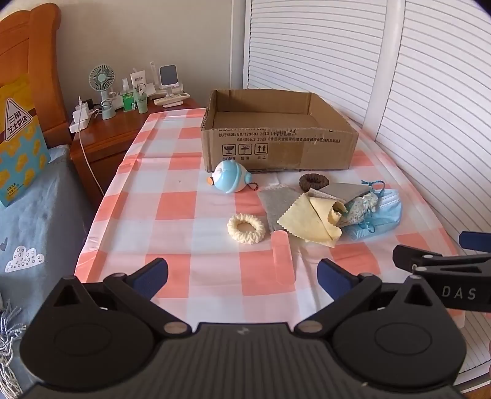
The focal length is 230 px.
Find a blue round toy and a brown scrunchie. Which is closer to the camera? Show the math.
Blue round toy: pixel (229, 177), depth ~ 30.8 cm
Brown scrunchie: pixel (314, 182), depth ~ 34.9 cm
Depths: 30.8 < 34.9
Closer: blue round toy
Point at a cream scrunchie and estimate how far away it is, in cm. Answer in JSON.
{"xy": [246, 229], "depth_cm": 28.5}
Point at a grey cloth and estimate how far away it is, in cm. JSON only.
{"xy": [276, 204], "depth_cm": 29.7}
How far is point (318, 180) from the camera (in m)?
0.350
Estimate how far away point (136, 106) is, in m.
0.746
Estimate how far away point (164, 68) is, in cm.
69.4
